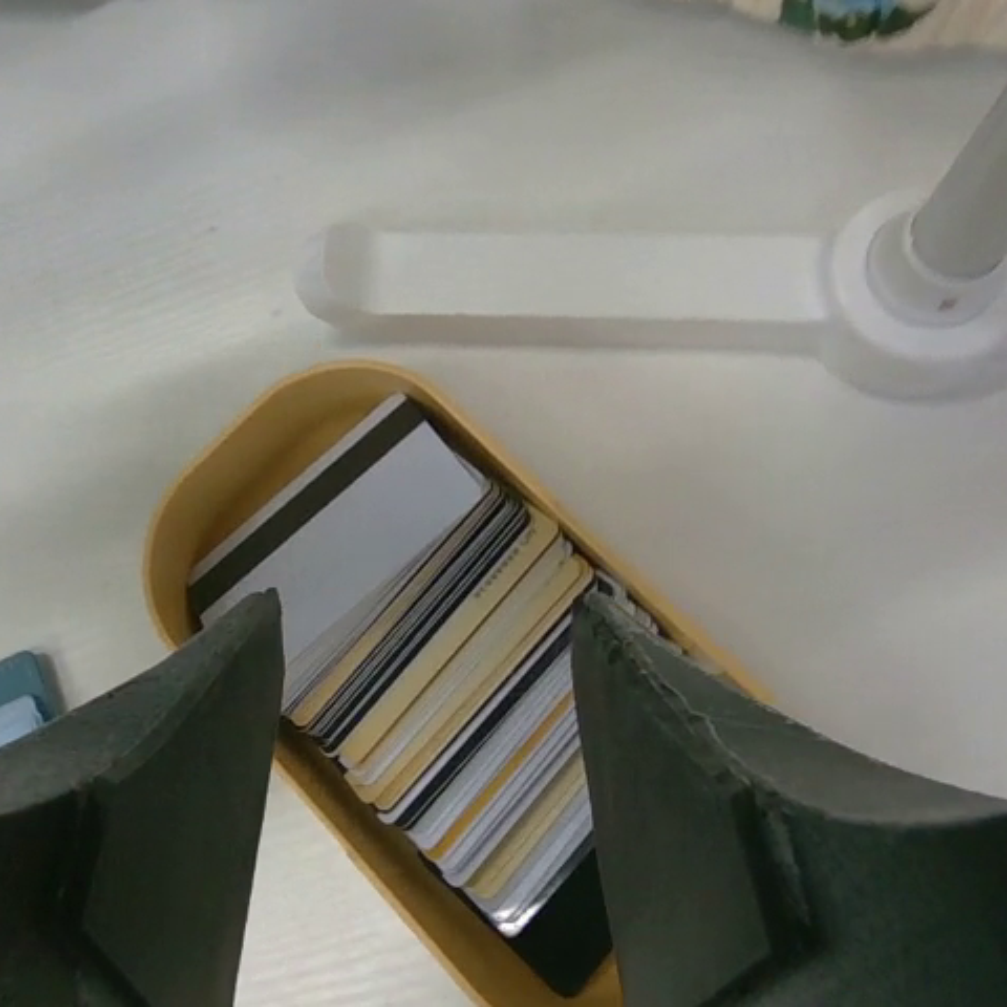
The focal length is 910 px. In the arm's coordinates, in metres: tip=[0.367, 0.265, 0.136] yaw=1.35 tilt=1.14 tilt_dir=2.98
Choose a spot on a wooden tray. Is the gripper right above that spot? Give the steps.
Wooden tray: pixel (305, 414)
Spot straight below the gripper: (474, 658)
Gap right in the picture ≈ -0.050 m
Gap up in the picture ≈ 0.072 m
Picture right, in the arm's axes = (cos(yaw), sin(yaw)) = (cos(1.35), sin(1.35)) = (0.219, 0.976)
Picture up, in the arm's axes = (-sin(yaw), cos(yaw)) = (-0.976, 0.219)
Move = gap right * picture right + gap up * picture up = -0.050 * (0.219, 0.976) + 0.072 * (-0.976, 0.219) = (-0.081, -0.033) m
Target = tip + move = (0.367, 0.265) + (-0.081, -0.033) = (0.286, 0.232) m
Distance to move = sqrt((-0.081)^2 + (-0.033)^2) = 0.087 m
Lined up (within 0.02 m)? 0.087 >= 0.02, so no
